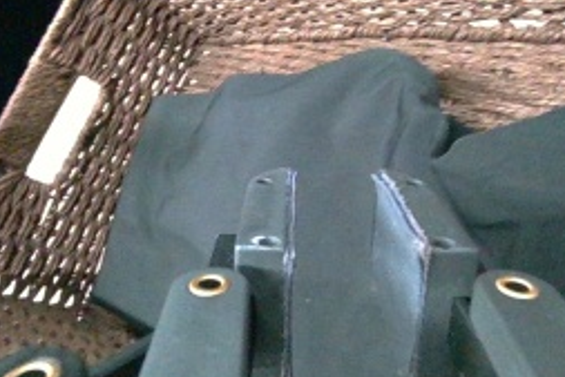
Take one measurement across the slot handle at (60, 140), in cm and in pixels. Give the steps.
Real size: about 8.5 cm
Endpoints: (36, 182), (94, 81)
Apparent size = sqrt((94 - 36)^2 + (182 - 81)^2) = 116 px
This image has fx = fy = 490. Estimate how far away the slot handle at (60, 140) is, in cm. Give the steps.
Depth = focal length * real size / apparent size = 490 * 8.5 / 116 = 35.9 cm
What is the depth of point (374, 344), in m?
0.187
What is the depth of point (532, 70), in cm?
24.0
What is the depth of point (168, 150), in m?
0.305
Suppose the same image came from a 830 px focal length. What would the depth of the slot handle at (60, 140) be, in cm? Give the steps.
Depth = focal length * real size / apparent size = 830 * 8.5 / 116 = 60.8 cm
